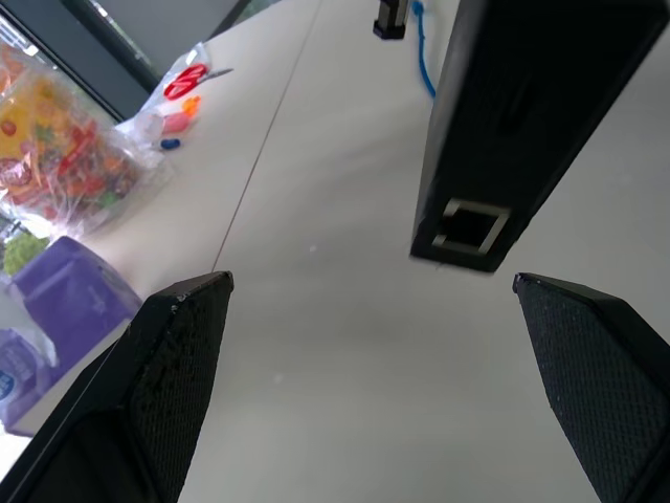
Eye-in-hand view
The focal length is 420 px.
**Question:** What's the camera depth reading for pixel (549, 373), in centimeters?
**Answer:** 8.7cm.

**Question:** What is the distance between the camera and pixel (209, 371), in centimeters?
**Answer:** 8.2cm.

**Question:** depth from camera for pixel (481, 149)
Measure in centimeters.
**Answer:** 6.0cm.

